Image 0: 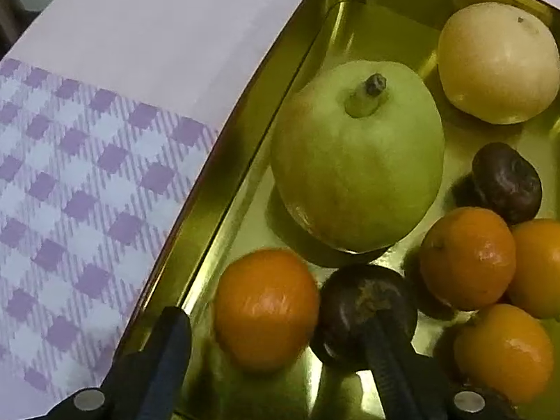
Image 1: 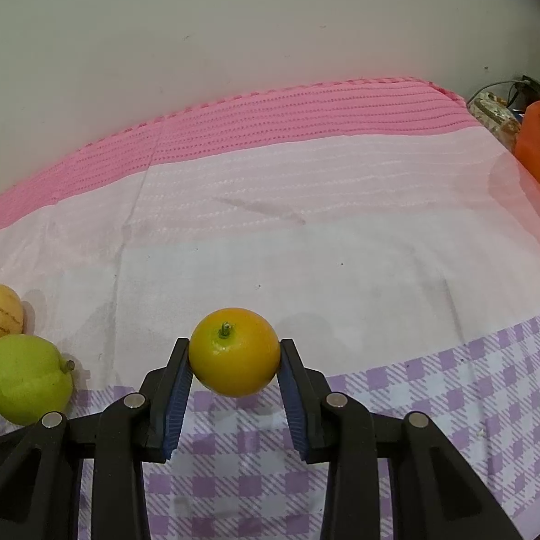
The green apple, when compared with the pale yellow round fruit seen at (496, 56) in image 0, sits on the left.
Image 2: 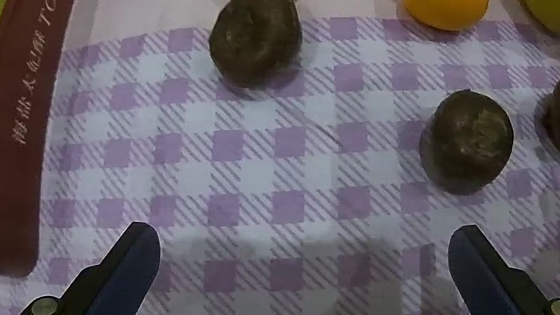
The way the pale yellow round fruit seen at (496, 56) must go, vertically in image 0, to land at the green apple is down.
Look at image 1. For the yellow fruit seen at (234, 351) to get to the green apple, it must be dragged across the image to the left.
